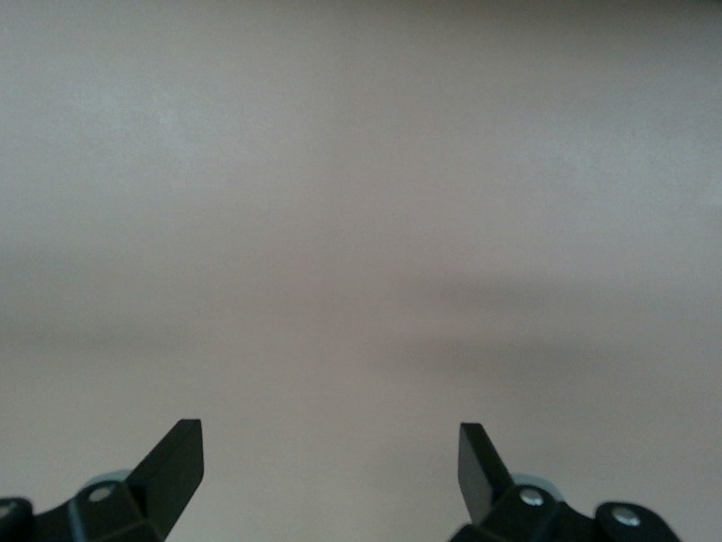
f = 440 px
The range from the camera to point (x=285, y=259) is 52.9 centimeters.
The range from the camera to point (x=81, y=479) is 57.3 centimeters.
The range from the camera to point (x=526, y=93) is 50.1 centimeters.
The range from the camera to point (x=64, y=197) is 50.8 centimeters.
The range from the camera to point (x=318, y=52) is 48.7 centimeters.
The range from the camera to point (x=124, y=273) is 52.6 centimeters.
